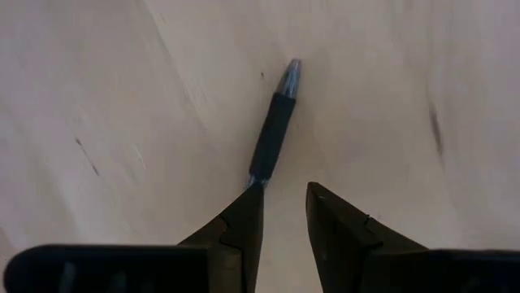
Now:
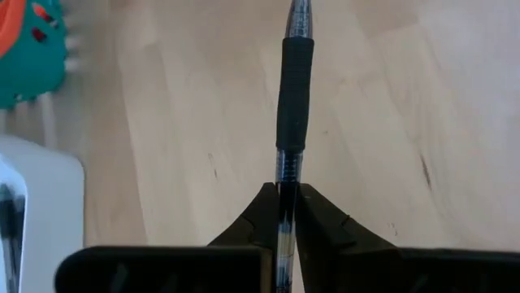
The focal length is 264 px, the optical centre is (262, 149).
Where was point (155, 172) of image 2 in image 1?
[5, 181]
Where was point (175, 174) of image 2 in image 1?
[36, 180]
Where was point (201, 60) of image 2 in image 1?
out of view
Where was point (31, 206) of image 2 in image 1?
out of view
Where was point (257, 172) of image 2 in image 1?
[161, 163]
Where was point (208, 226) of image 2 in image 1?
hidden
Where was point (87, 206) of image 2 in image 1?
out of view
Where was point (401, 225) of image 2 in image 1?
[391, 218]
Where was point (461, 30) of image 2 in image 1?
out of view
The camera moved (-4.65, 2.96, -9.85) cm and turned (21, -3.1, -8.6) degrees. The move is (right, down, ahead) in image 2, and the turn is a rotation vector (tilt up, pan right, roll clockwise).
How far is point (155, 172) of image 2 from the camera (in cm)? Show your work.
In image 1: (5, 181)
Lens distortion: small
Corrected for the turn = (5, 181) rotated by (-21, 3.1, 8.6) degrees = (1, 242)
Disparity in x = 1 - 155 = -154 px
Pixels from centre = 1 - 262 = -261 px
Depth = (focal length * move right - pixels from centre * move ahead) / disparity = (264 * (-4.65) - (-261) * (-9.85)) / (-154) = (-1227.6 - 2570.85) / (-154) = -3798.45 / (-154) = 24.7 cm
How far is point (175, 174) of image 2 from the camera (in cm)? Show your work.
In image 1: (36, 180)
Lens distortion: small
Corrected for the turn = (36, 180) rotated by (-21, 3.1, 8.6) degrees = (31, 246)
Disparity in x = 31 - 175 = -144 px
Pixels from centre = 31 - 262 = -231 px
Depth = (focal length * move right - pixels from centre * move ahead) / disparity = (264 * (-4.65) - (-231) * (-9.85)) / (-144) = (-1227.6 - 2275.35) / (-144) = -3502.95 / (-144) = 24.3 cm
